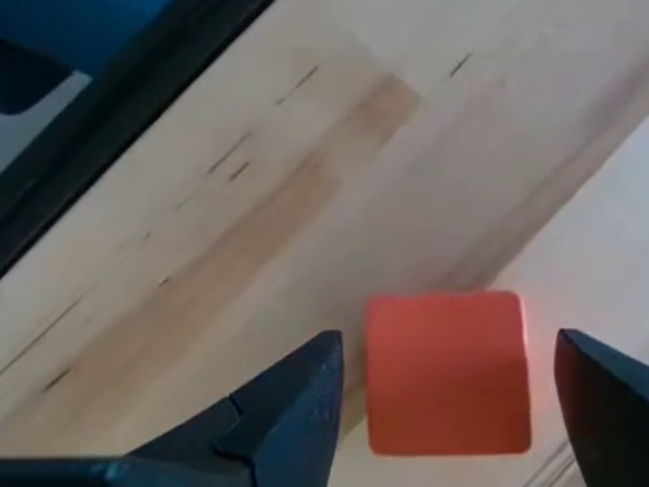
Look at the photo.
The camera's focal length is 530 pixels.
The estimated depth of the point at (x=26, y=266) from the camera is 6 in.
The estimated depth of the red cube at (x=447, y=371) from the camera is 4 in.
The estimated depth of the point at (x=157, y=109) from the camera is 6 in.
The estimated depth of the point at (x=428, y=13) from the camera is 5 in.
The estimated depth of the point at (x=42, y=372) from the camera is 6 in.
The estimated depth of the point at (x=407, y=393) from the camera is 4 in.
